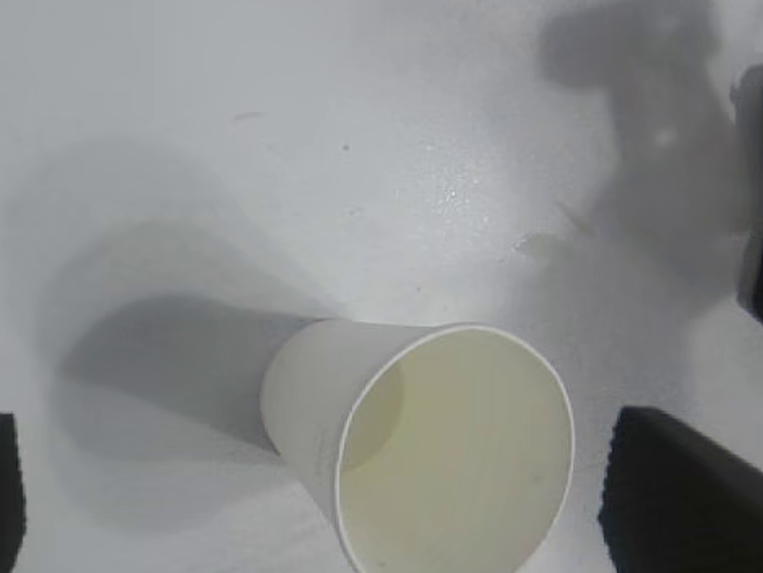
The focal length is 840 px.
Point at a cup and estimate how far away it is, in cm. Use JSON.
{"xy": [427, 435], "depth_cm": 26.5}
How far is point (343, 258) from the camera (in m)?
0.270
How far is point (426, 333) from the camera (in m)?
0.208
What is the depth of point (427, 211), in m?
0.281
